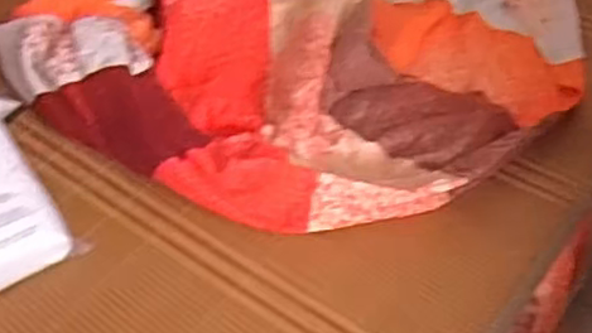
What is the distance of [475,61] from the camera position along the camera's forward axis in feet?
4.790

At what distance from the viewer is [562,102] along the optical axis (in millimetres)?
1332

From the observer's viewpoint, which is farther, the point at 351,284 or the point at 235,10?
the point at 235,10

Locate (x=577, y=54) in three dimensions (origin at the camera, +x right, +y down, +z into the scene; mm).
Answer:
(507, -201, 1456)

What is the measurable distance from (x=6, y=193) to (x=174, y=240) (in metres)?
0.230

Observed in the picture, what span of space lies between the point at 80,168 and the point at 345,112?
42.0 centimetres

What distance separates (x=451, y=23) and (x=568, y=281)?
53.8 centimetres

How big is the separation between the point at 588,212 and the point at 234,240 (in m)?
0.520

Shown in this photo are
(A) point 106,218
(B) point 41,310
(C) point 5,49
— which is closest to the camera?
(B) point 41,310

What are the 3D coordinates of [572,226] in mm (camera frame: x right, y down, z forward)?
(392, 84, 1167)

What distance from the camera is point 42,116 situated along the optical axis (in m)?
1.287

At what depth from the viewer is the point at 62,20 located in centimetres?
138.1

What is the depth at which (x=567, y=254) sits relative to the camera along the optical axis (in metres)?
1.185

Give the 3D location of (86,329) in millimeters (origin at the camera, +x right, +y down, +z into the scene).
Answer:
(-262, 203, 1056)

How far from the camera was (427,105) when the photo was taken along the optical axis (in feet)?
4.418

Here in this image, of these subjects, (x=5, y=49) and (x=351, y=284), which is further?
(x=5, y=49)

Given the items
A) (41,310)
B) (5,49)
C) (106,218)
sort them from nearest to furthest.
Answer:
(41,310) → (106,218) → (5,49)

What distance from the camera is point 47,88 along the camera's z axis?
1304mm

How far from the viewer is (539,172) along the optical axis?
3.991 feet

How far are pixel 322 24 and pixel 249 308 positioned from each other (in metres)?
0.550

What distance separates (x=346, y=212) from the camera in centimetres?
115.1

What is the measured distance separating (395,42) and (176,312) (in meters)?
0.659
